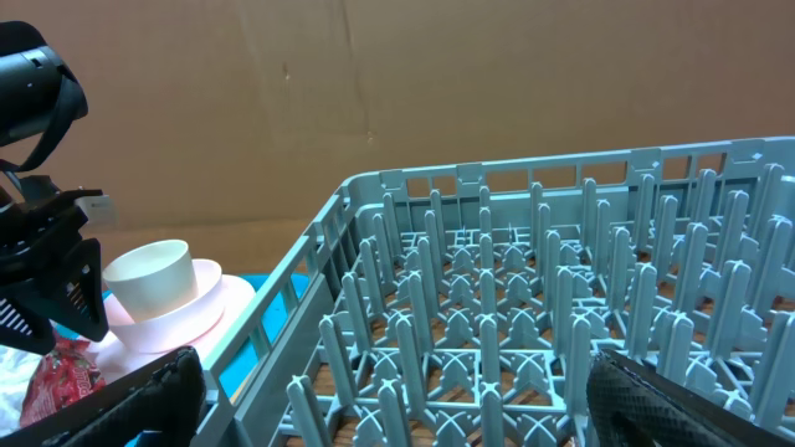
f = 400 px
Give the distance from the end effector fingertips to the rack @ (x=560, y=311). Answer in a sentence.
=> The gap from the gripper tips to the rack @ (x=560, y=311) is around 0.233 m.
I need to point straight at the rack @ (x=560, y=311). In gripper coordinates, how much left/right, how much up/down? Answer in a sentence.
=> In gripper coordinates, pointing the fingers straight at the rack @ (x=560, y=311) calls for a shift of 0.120 m to the right and 0.109 m down.
